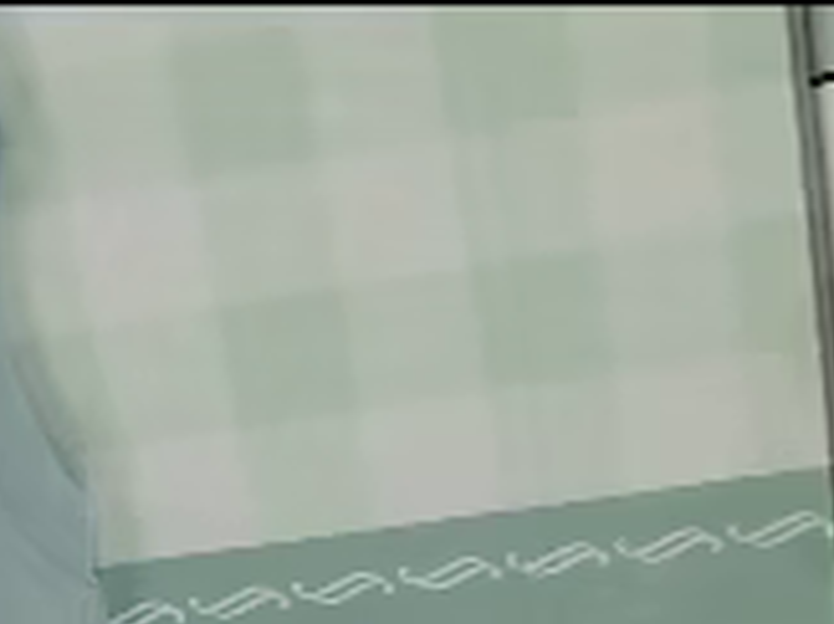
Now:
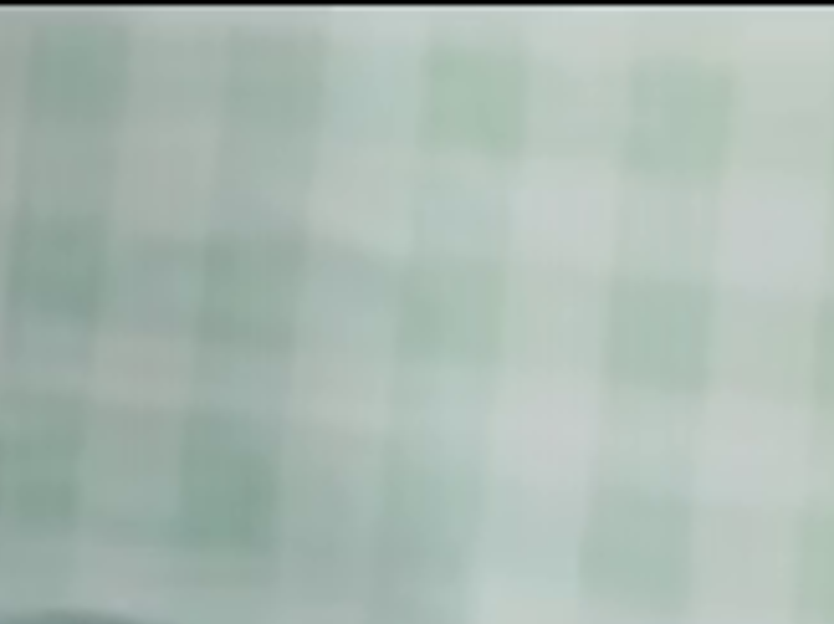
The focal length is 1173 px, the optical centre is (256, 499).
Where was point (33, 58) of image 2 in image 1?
out of view
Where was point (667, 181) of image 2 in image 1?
out of view
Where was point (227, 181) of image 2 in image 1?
out of view
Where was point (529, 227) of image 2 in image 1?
out of view
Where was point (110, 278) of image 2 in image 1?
out of view
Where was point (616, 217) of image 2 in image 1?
out of view
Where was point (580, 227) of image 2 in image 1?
out of view
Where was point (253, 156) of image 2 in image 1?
out of view
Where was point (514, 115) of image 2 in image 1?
out of view
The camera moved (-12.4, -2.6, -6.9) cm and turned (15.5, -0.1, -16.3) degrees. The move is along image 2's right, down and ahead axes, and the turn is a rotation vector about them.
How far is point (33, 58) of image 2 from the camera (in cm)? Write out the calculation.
Same point in image 1: out of view, so can't triangulate
Estimated depth ≈ 48.2 cm
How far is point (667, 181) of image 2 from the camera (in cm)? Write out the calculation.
Same point in image 1: out of view, so can't triangulate
Estimated depth ≈ 46.4 cm
